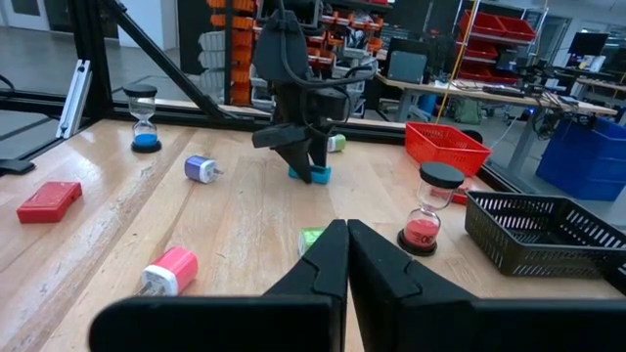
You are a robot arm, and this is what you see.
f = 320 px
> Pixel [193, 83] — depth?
Around 60.0 cm
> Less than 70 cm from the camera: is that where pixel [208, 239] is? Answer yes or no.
Yes
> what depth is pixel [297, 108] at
Around 44.0 cm
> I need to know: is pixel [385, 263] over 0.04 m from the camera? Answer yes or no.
Yes
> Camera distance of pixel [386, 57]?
Around 201.7 cm
